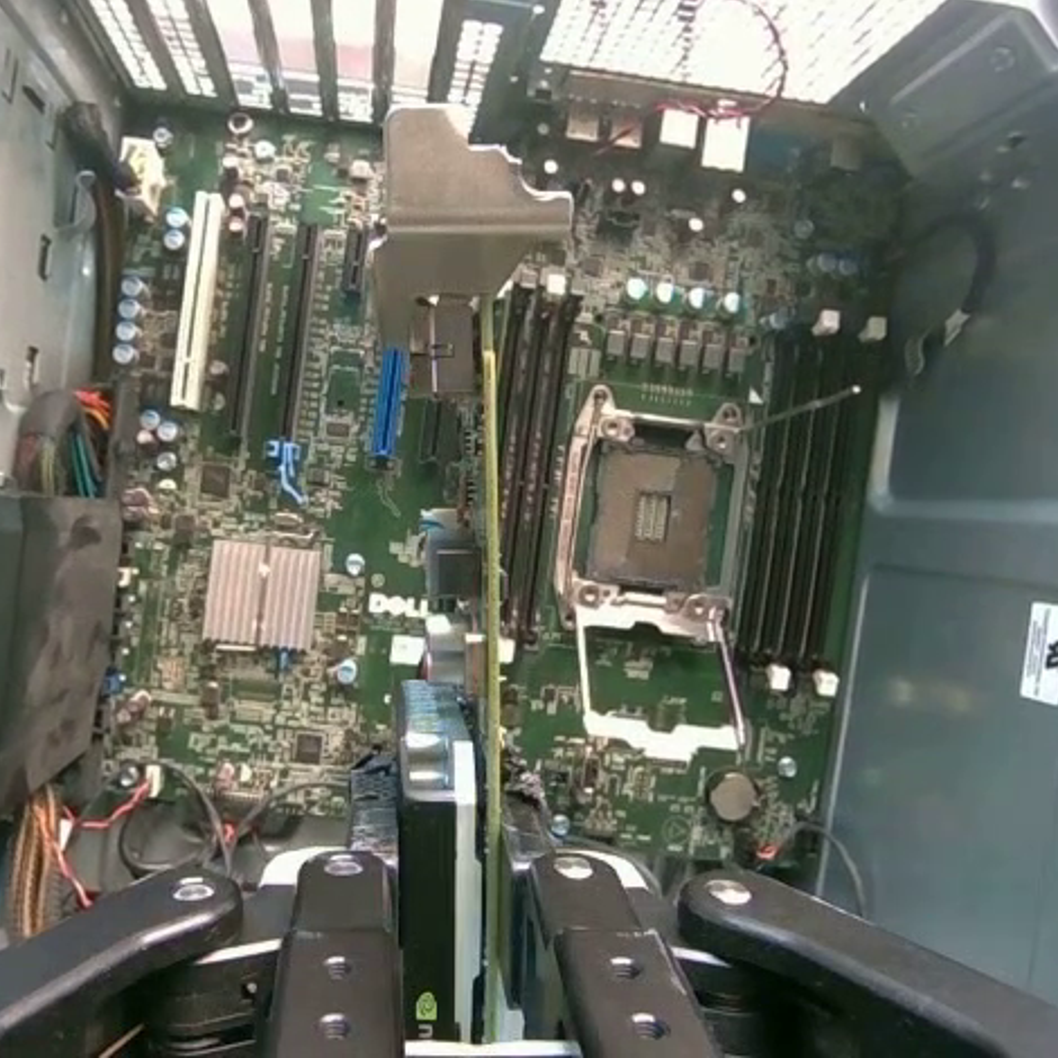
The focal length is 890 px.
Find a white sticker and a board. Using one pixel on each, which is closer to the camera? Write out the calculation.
White sticker: at (1047, 647), depth ≈ 26.9 cm
Board: at (266, 719), depth ≈ 37.0 cm
Depths: 26.9 < 37.0
Closer: white sticker
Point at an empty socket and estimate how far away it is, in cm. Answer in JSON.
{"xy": [653, 521], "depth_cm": 37.2}
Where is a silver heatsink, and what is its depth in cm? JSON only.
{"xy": [259, 595], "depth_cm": 36.3}
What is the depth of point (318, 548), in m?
0.37
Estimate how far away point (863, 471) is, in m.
0.38
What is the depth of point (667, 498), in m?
0.37
